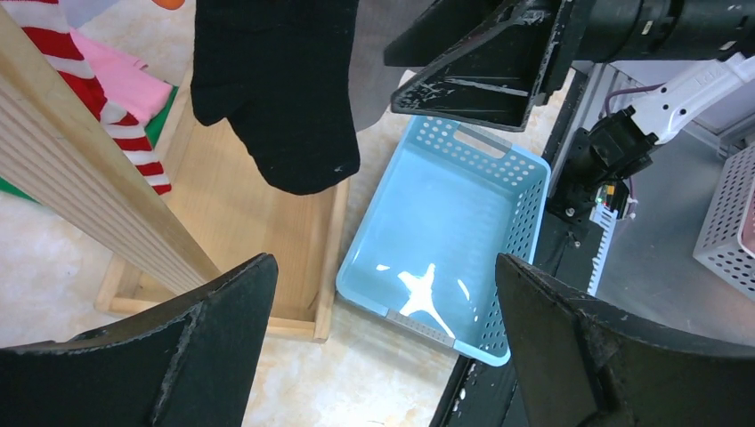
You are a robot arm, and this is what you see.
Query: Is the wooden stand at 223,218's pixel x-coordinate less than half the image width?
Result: Yes
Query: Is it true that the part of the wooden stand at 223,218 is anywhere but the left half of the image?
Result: No
